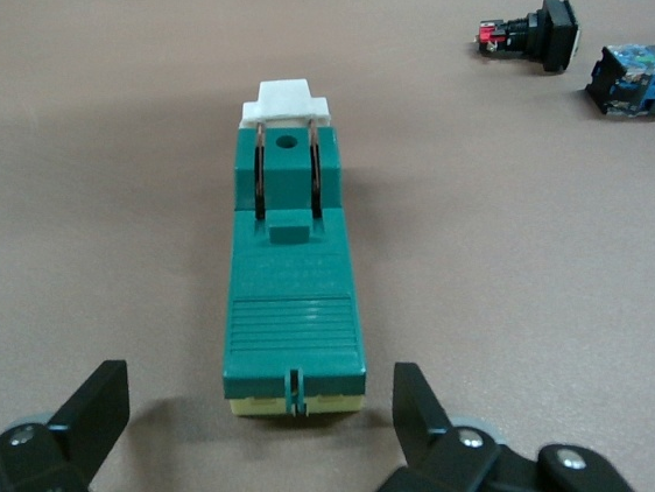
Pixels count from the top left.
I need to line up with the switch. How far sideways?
That's 11 mm to the right.
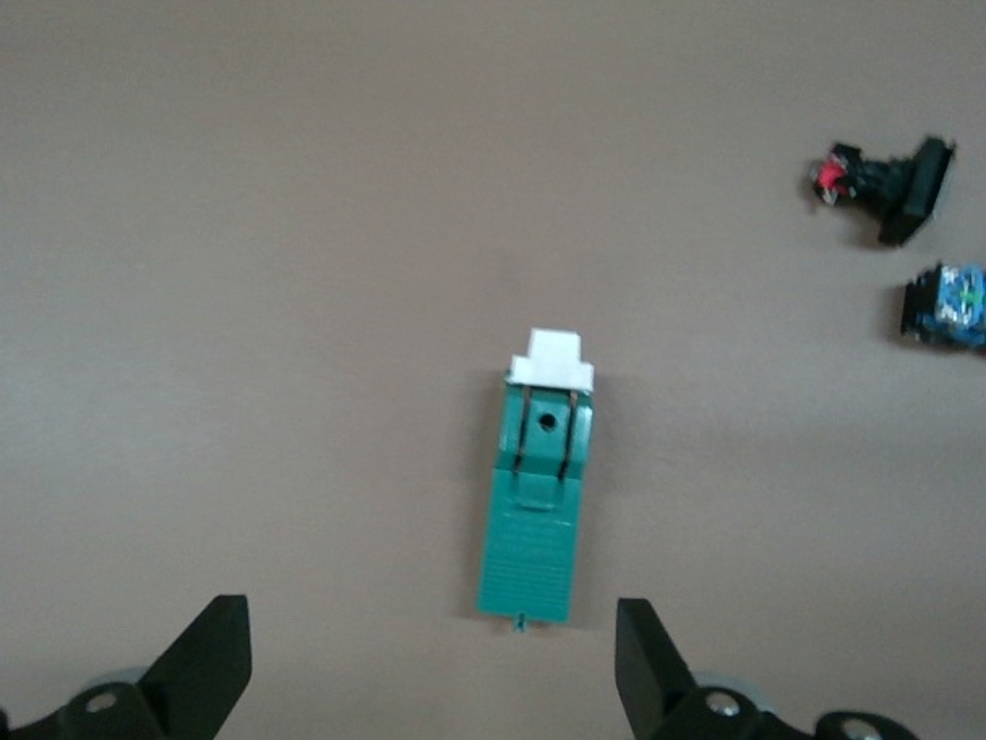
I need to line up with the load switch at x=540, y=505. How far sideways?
That's 43 mm to the right.
